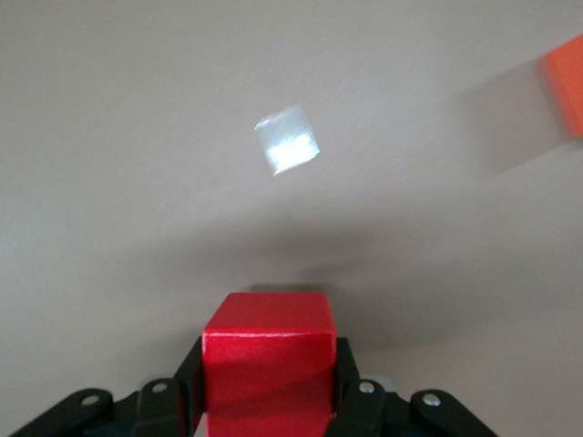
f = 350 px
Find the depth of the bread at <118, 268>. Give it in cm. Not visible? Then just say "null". null
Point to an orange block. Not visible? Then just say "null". <565, 86>
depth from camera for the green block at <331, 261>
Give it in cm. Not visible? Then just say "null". null
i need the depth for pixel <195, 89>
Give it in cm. ~19 centimeters
